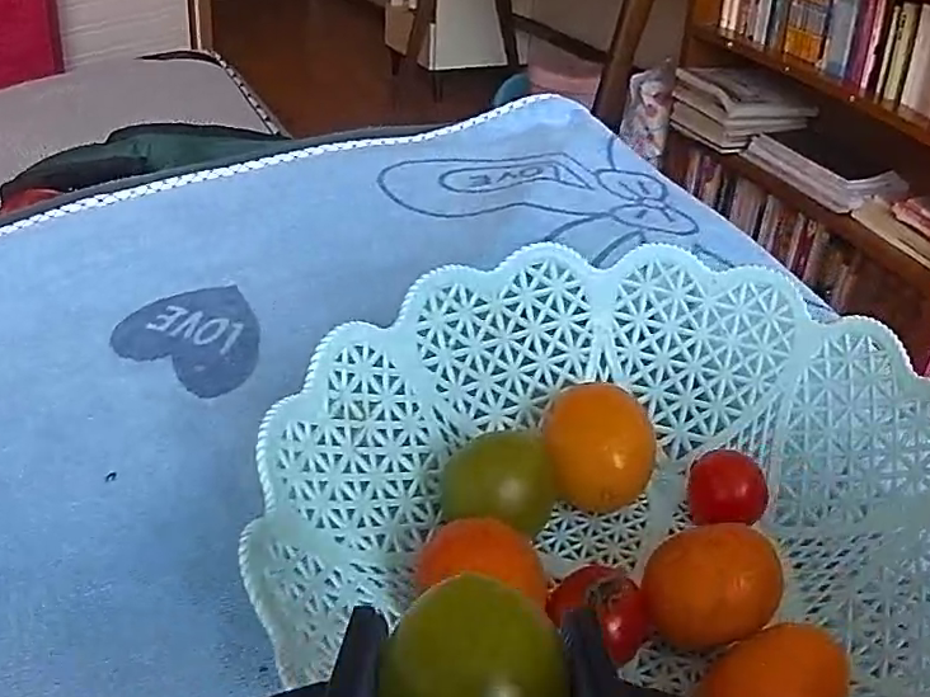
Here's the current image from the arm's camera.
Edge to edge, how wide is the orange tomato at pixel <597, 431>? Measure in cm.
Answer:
3.3
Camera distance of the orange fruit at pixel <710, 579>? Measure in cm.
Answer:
19.3
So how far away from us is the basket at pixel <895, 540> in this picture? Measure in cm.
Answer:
21.9
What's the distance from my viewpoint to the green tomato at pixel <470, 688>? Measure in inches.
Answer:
4.0
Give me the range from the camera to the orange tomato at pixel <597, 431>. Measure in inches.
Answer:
9.4
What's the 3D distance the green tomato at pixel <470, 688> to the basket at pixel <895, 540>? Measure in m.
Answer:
0.177
